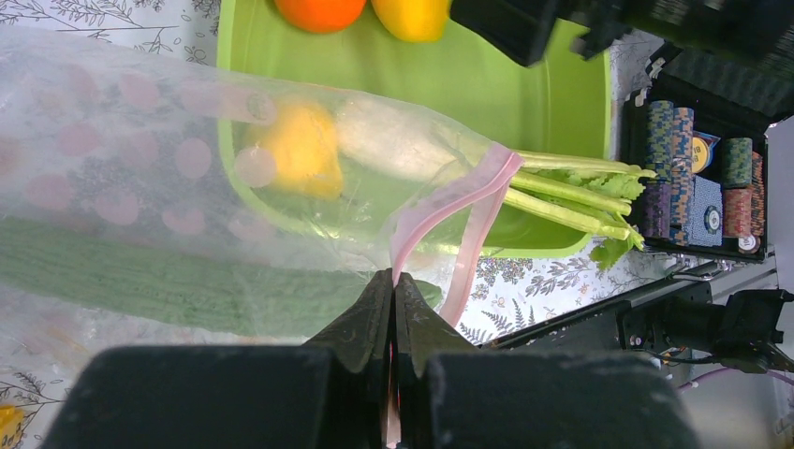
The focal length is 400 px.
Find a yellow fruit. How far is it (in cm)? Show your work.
Position in the image: (299, 139)
Edges: (286, 101), (298, 192)
Size in the image = sqrt((298 - 286)**2 + (192 - 101)**2) = 92 px
Real size ~ 7.1 cm
Depth = focal length * real size / size in the image = 400 * 7.1 / 92 = 30.9 cm
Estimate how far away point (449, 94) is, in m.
0.415
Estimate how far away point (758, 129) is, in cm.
60.8
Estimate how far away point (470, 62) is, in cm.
42.7
